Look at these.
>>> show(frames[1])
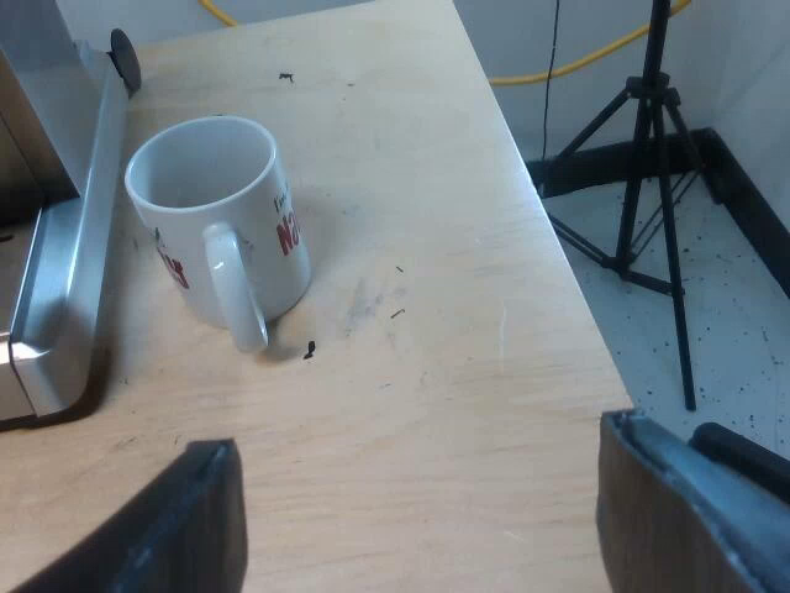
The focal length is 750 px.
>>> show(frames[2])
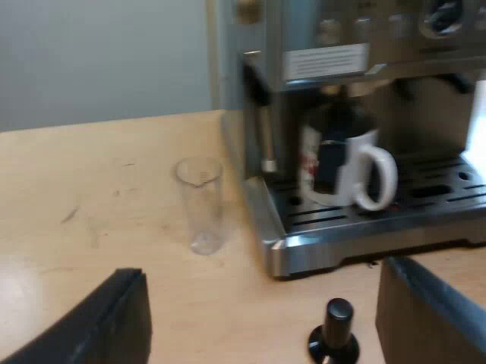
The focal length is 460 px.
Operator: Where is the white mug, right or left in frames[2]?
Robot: right
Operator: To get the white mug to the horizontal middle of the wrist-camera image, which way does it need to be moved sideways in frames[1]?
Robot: right
